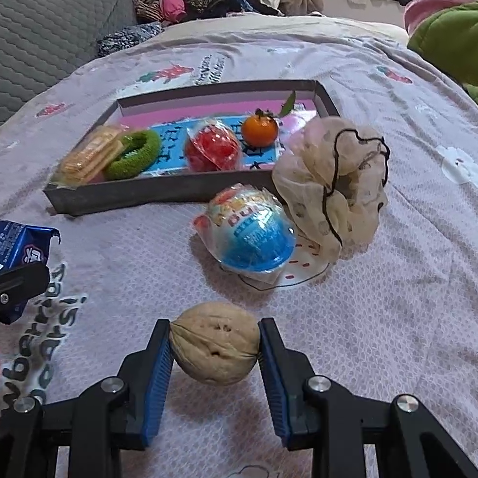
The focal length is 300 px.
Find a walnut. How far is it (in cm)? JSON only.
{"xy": [215, 343], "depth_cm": 9.9}
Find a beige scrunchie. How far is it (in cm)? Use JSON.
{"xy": [336, 182], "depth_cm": 18.2}
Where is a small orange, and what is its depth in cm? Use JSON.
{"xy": [259, 129], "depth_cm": 28.1}
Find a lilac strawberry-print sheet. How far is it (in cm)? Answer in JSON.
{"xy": [439, 275], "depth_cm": 16.5}
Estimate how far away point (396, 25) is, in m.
1.724
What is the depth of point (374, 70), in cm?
42.9
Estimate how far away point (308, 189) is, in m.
0.169
